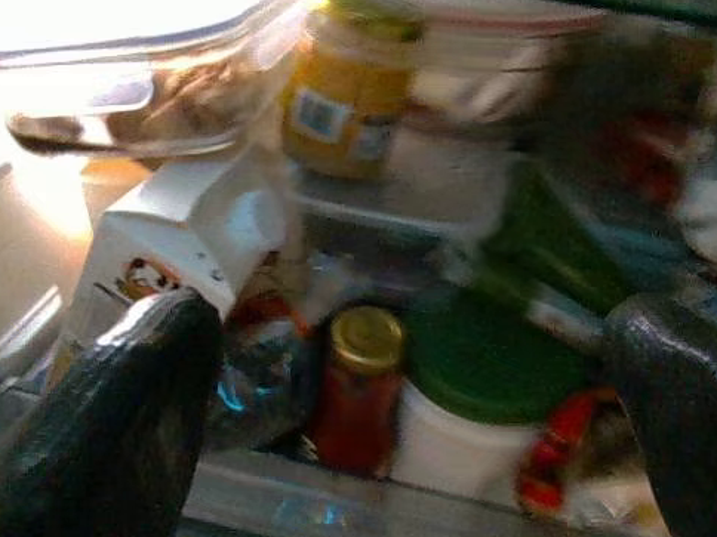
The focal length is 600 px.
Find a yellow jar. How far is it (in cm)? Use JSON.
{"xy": [348, 80], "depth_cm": 29.8}
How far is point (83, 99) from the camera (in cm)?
25.9
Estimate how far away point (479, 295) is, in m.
0.29
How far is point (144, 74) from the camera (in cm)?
25.1
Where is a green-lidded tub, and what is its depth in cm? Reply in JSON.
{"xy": [474, 407], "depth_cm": 29.6}
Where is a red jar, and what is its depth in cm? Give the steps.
Pixel: (360, 391)
Opposite edges: (323, 381), (399, 398)
Span in pixels = √((399 − 323)² + (398 − 381)²) = 78 px
Physical span ≈ 4.0 cm
Depth = focal length × physical span / span in pixels = 600 × 4.0 / 78 = 30.8 cm
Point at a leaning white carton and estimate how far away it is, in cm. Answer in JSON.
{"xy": [178, 265], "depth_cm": 26.2}
